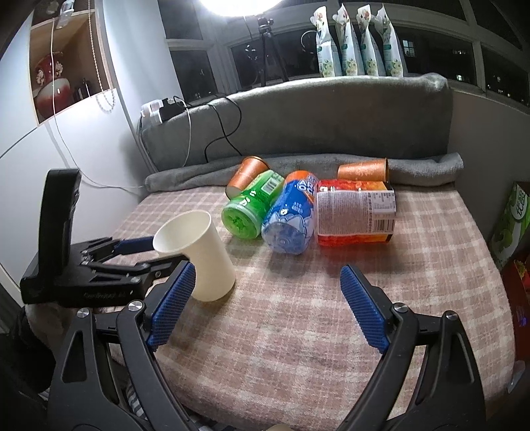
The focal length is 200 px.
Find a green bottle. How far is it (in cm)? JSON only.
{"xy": [243, 214], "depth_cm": 28.8}
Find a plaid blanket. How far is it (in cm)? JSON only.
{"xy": [278, 350], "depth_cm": 16.8}
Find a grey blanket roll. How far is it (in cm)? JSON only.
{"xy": [437, 171], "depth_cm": 27.3}
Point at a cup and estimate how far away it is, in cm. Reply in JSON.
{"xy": [190, 229], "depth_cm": 24.5}
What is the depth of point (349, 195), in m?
0.217
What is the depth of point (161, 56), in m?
0.593
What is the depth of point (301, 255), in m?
0.270
